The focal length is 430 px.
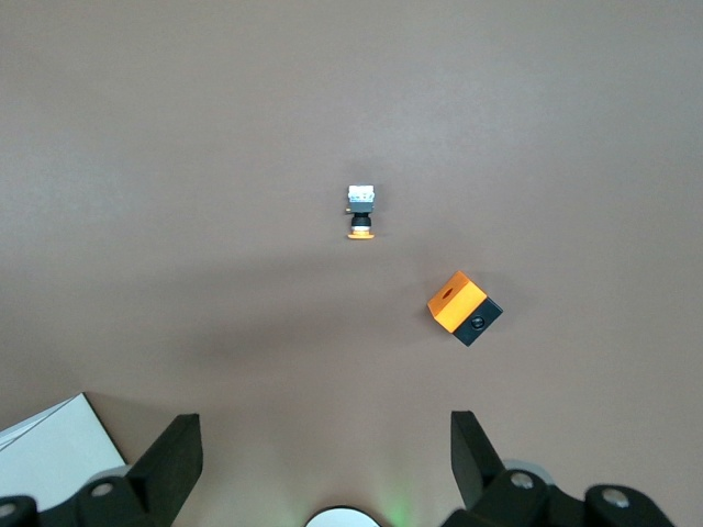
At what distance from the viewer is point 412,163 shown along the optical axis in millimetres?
619

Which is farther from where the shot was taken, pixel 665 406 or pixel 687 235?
pixel 665 406

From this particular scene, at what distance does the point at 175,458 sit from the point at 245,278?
54.5 cm

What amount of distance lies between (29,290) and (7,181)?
0.17m

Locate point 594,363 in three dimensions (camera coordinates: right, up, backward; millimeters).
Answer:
(382, -157, -670)

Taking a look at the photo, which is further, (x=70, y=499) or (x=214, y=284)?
(x=214, y=284)

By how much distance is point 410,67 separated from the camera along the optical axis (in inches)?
23.36

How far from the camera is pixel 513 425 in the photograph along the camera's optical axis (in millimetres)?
695

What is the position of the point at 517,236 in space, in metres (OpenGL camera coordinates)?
(0.245, 0.043, -0.634)

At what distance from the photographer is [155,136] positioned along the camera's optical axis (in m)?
0.62

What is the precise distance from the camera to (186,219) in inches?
25.40

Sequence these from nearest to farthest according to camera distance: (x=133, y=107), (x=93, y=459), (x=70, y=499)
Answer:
(x=70, y=499) → (x=133, y=107) → (x=93, y=459)

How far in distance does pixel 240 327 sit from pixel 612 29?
0.69 metres

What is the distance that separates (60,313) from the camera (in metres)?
0.68

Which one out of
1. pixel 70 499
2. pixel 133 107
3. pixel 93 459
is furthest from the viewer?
pixel 93 459

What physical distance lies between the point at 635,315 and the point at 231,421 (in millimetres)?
669

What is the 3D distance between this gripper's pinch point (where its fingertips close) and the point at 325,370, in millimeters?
535

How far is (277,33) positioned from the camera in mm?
590

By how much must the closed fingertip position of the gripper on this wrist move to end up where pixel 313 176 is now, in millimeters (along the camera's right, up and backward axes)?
(-49, 191, -464)

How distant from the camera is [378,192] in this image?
2.064ft

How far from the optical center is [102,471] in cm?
66.7

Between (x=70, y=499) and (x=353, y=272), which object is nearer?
(x=70, y=499)

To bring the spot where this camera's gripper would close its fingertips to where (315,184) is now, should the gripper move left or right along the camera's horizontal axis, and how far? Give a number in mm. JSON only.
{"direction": "left", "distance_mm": 46}

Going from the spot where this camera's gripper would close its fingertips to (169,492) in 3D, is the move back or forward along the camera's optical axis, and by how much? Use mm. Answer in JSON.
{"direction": "back", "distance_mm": 38}

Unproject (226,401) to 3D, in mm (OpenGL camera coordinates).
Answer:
(-211, -226, -702)

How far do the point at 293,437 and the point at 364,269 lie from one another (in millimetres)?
312

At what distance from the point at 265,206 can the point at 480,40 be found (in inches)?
15.15
